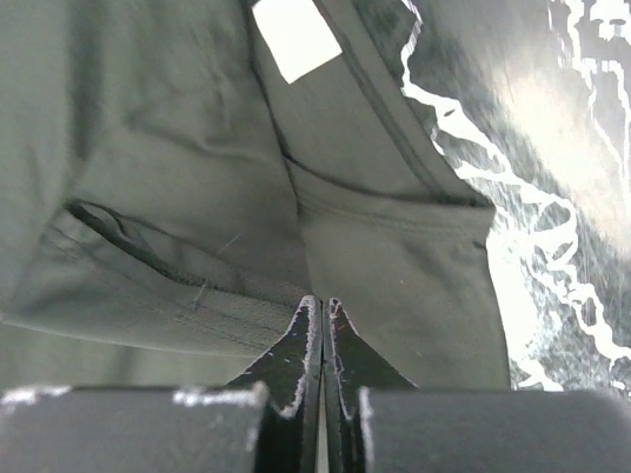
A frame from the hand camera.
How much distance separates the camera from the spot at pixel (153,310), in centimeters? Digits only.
22.0

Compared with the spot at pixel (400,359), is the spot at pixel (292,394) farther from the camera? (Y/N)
N

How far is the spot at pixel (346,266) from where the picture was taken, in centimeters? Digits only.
20.9

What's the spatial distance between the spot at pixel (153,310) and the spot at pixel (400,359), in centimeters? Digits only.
12.0

